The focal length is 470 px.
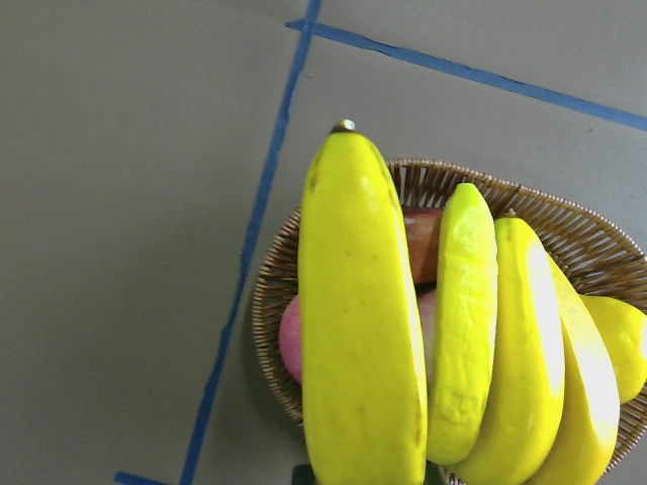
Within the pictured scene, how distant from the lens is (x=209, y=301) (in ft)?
1.258

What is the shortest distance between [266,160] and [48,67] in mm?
189

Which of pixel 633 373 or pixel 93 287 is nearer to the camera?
pixel 633 373

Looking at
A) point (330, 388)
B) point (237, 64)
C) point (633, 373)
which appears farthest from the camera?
point (237, 64)

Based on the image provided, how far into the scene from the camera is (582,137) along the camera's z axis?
0.382 meters

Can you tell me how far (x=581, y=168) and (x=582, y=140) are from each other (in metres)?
0.022

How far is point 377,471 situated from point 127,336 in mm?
307

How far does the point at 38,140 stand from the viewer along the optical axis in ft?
1.232

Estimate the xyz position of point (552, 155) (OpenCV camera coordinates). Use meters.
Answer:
(0.186, -0.070, 0.382)

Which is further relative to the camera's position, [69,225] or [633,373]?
[69,225]

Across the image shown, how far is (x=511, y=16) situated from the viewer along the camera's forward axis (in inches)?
14.81

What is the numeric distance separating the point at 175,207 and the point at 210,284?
69mm

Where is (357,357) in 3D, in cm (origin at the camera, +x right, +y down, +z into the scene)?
(0.9, 3.4, 13.5)

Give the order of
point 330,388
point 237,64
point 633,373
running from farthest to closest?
1. point 237,64
2. point 633,373
3. point 330,388

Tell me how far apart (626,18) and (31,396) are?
578 millimetres

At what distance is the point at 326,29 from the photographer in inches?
14.73

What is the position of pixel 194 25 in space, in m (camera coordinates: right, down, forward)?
(-0.104, -0.172, 0.373)

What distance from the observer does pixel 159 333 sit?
0.384 metres

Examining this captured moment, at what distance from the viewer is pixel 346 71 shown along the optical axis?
1.234ft

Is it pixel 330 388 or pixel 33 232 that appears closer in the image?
pixel 330 388

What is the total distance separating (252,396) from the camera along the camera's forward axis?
0.387 meters

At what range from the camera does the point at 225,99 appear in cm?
37.6

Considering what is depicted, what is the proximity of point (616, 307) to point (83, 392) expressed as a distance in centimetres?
41.5
